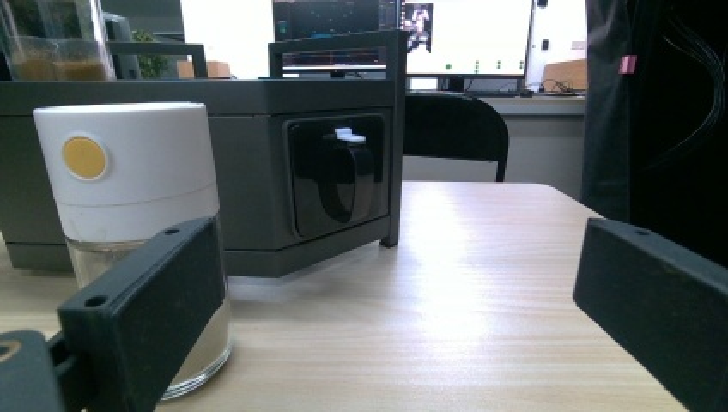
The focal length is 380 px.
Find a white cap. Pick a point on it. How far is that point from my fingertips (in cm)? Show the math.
Where the fingertips would meet: at (392, 227), depth ≈ 11.2 cm
White cap: at (127, 150), depth ≈ 12.1 cm
Forward = object depth - fingertip depth = 12.1 - 11.2 = 0.9 cm
Right of the fingertips ≈ -8.5 cm
Down from the fingertips ≈ -2.5 cm
Straight-line distance = √(forward² + right² + down²) = √(0.9² + (-8.5)² + (-2.5)²) = 8.9 cm
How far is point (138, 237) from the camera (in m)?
0.128
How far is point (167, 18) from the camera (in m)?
3.887
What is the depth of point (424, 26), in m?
1.750
